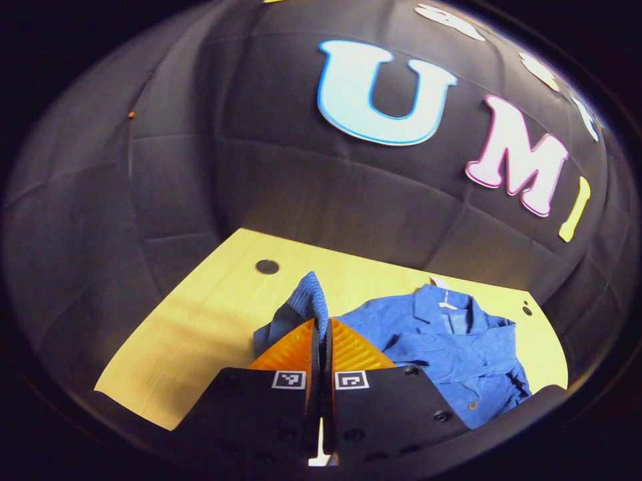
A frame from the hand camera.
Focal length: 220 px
proximity winner the yellow table at (193,334) vs the point at (167,155) = yellow table at (193,334)
distance between the yellow table at (193,334) and the point at (167,155) (inches) = 21
range to the blue corduroy garment at (447,347) (inches) = 11
farthest of the point at (426,191) and the point at (239,312) = point at (426,191)
